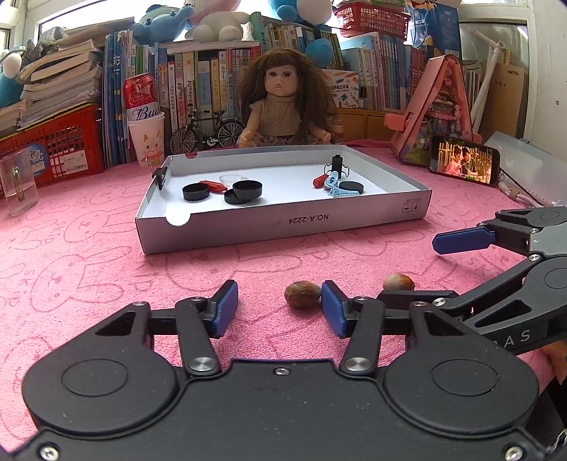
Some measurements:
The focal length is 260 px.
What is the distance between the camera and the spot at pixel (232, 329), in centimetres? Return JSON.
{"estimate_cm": 14.7}
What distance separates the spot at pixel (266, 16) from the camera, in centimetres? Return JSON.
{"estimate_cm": 49.7}
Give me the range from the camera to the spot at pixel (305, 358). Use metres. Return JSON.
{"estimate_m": 0.131}
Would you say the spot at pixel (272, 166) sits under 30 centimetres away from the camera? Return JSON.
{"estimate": false}
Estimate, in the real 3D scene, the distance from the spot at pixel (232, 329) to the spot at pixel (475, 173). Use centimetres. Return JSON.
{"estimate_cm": 52.1}
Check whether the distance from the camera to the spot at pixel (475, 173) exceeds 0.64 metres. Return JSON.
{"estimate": false}
